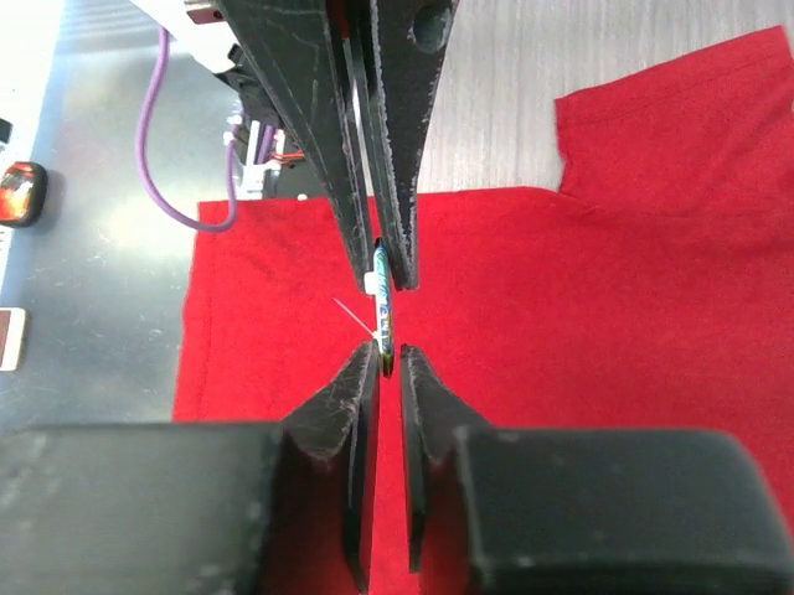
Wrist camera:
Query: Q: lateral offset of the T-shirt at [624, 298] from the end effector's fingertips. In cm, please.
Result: 18.6 centimeters to the right.
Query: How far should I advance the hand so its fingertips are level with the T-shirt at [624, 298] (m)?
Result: 0.171 meters.
